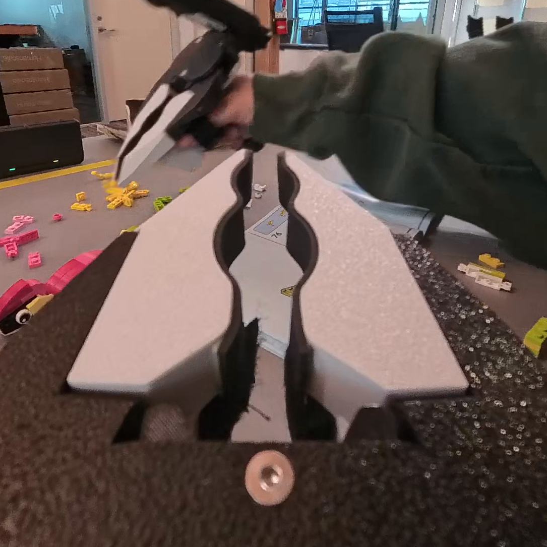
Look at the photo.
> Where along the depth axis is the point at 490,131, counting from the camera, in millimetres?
About 289 millimetres.
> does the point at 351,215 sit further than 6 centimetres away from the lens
Yes.
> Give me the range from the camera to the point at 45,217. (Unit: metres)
About 0.381 metres.
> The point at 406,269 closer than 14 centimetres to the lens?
Yes.
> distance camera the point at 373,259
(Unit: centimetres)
About 9.0 centimetres.
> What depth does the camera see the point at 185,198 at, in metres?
About 0.105 metres.
